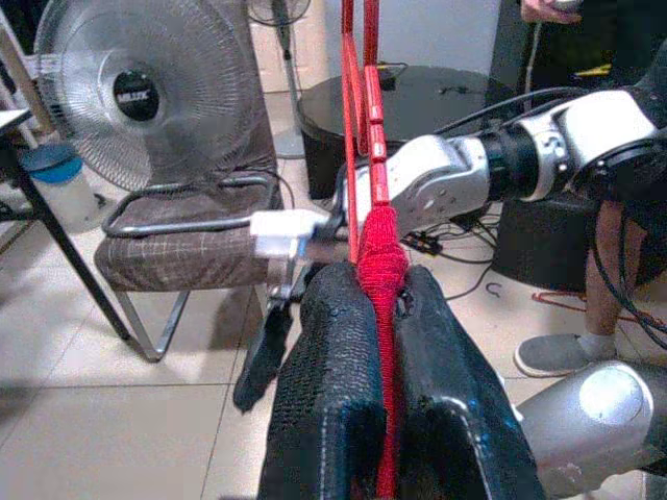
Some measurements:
- depth diff the spot at (110, 328) - the spot at (206, 445) (centimetres): 31.3
- measured depth of the spot at (63, 400) (centimetres): 113.9
- the spot at (159, 153)-to-spot at (101, 391) depth gap (centimetres): 19.2
- the spot at (44, 91) camera depth (centimetres): 88.5
- lens-to-spot at (571, 328) distance (centimetres): 110.1
